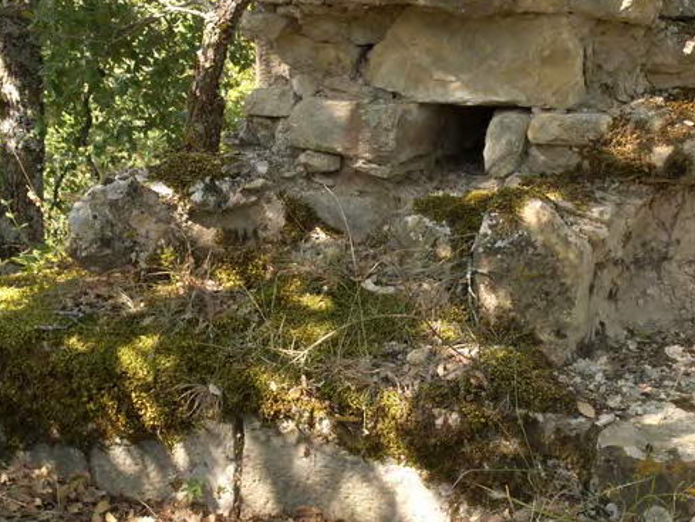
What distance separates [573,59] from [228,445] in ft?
6.82

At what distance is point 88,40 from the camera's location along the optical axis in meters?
6.05

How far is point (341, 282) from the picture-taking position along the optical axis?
3.51 meters

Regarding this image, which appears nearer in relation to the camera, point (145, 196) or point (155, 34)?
point (145, 196)

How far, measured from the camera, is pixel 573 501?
2.77m

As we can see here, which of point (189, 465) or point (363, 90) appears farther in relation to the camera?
point (363, 90)

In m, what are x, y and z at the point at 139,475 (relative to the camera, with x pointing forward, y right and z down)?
(3.27, -0.78, 0.81)

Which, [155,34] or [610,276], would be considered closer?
[610,276]

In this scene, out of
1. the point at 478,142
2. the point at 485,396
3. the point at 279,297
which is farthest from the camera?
the point at 478,142

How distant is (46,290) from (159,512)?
113cm

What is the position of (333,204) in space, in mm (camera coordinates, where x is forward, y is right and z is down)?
(3861, -62, -249)

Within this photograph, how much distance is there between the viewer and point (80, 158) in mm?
7280

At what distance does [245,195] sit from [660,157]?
172 centimetres

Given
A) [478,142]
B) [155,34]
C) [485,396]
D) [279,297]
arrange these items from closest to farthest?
[485,396], [279,297], [478,142], [155,34]

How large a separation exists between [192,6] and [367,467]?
443 cm

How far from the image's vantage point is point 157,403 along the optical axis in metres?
3.16

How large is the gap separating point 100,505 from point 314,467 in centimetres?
84

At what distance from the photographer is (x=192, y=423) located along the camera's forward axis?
10.3ft

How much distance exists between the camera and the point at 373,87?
391cm

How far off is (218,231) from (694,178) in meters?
1.99

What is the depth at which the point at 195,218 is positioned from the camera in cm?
378

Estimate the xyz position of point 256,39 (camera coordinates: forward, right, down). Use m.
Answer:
(4.14, -0.42, -1.03)

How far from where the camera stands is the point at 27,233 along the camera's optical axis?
21.1ft
